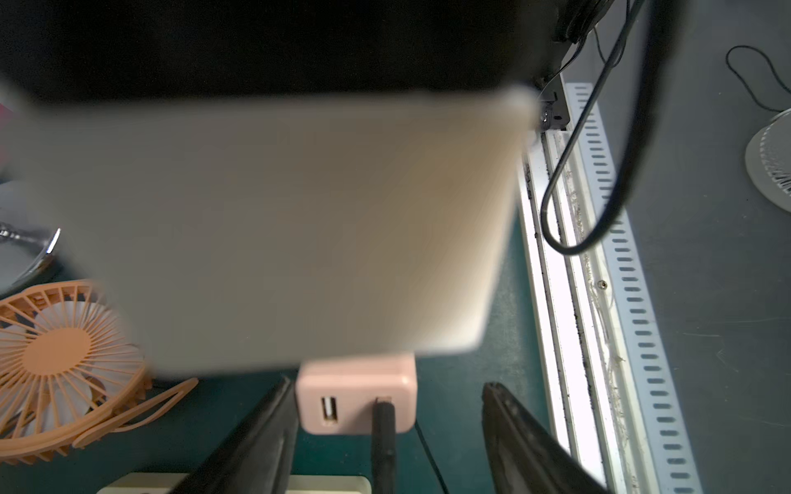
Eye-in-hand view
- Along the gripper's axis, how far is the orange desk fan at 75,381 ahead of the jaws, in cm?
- about 8.7cm
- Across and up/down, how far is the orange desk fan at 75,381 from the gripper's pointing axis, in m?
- left 0.254m; down 0.108m
